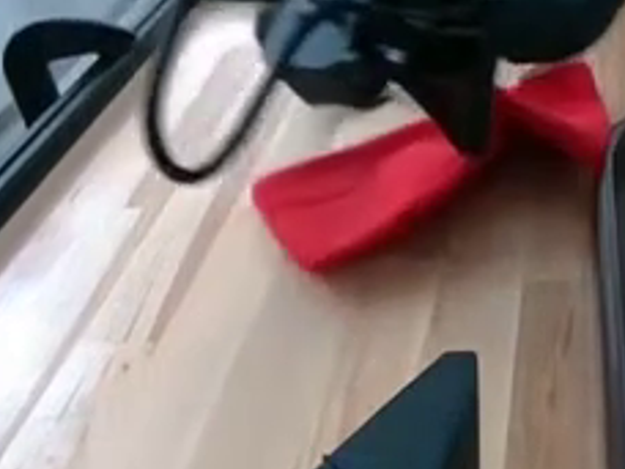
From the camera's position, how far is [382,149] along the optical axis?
21.31 inches

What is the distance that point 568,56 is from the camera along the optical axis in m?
0.366

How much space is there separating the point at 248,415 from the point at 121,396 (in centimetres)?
6.6

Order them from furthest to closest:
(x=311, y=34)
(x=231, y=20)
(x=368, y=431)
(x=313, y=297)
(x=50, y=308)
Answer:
1. (x=231, y=20)
2. (x=50, y=308)
3. (x=313, y=297)
4. (x=311, y=34)
5. (x=368, y=431)

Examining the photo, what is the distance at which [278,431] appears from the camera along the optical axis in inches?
15.79

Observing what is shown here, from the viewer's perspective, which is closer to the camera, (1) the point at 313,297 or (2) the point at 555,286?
(2) the point at 555,286

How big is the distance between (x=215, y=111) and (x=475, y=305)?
0.301 meters

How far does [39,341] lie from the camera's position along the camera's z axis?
1.601 feet

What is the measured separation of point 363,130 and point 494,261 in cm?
17.7

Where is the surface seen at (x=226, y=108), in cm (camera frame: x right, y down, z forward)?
(-5.9, -9.2, 67.1)

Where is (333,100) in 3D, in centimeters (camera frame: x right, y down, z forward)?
(1.0, -5.7, 38.6)

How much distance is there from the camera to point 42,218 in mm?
589

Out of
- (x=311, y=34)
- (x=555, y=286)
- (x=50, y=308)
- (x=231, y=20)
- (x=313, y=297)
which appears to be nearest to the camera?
(x=311, y=34)

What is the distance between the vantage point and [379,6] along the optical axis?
0.366m

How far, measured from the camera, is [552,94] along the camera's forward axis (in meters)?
0.501

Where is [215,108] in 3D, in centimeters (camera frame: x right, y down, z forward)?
(-6.7, -9.2, 67.4)

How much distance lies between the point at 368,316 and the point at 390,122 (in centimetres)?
19.6

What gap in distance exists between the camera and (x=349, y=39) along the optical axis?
1.198 feet

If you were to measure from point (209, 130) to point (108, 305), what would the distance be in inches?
7.32

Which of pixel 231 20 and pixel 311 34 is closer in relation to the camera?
pixel 311 34

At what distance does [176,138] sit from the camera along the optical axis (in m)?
0.645

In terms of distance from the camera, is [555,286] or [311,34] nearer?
[311,34]

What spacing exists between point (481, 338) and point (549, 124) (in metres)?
0.153
